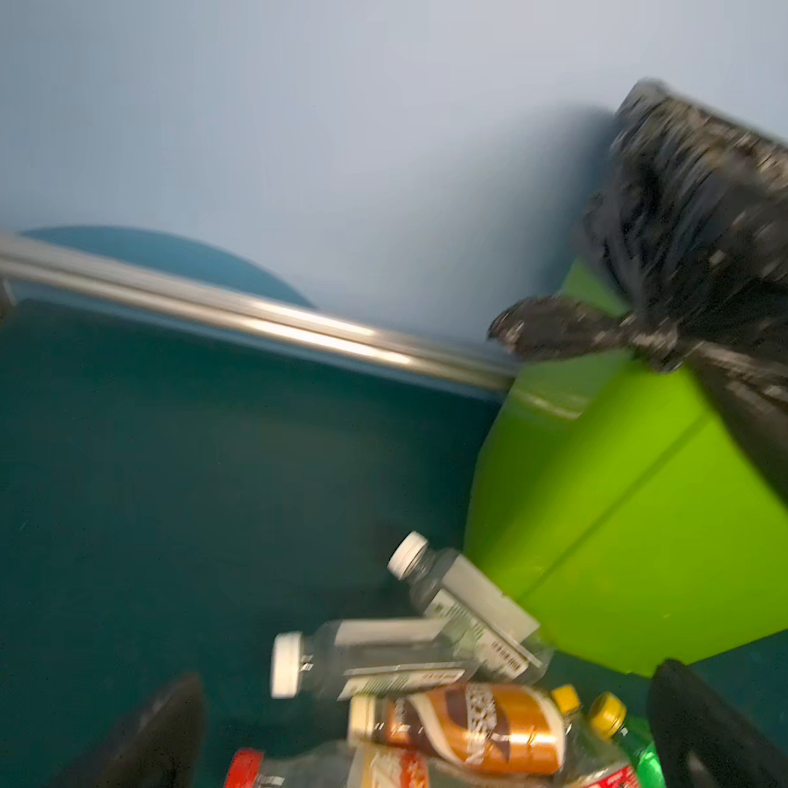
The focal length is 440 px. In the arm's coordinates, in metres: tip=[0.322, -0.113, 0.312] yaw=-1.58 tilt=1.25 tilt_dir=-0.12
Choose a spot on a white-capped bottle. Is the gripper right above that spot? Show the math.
White-capped bottle: pixel (492, 630)
Where the gripper would land: below the image
Error right in the image ≈ 0.143 m
Error up in the image ≈ 0.111 m
Image right, in the arm's axes = (cos(yaw), sin(yaw)) = (cos(-1.58), sin(-1.58)) = (-0.009, -1.000)
Image up, in the arm's axes = (-sin(yaw), cos(yaw)) = (1.000, -0.009)
Move = error right × image right + error up × image up = 0.143 × (-0.009, -1.000) + 0.111 × (1.000, -0.009) = (0.110, -0.144) m
Target = tip + move = (0.322, -0.113) + (0.110, -0.144) = (0.432, -0.257) m
Length of the move = √(0.110² + (-0.144)²) = 0.181 m
Lined up (within 0.02 m)? 0.181 ≥ 0.02, so no
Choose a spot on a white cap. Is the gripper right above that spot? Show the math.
White cap: pixel (400, 562)
Where the gripper would land: below the image
Error right in the image ≈ 0.067 m
Error up in the image ≈ 0.165 m
Image right, in the arm's axes = (cos(yaw), sin(yaw)) = (cos(-1.58), sin(-1.58)) = (-0.009, -1.000)
Image up, in the arm's axes = (-sin(yaw), cos(yaw)) = (1.000, -0.009)
Move = error right × image right + error up × image up = 0.067 × (-0.009, -1.000) + 0.165 × (1.000, -0.009) = (0.164, -0.068) m
Target = tip + move = (0.322, -0.113) + (0.164, -0.068) = (0.486, -0.181) m
Length of the move = √(0.164² + (-0.068)²) = 0.178 m
Lined up (within 0.02 m)? 0.178 ≥ 0.02, so no
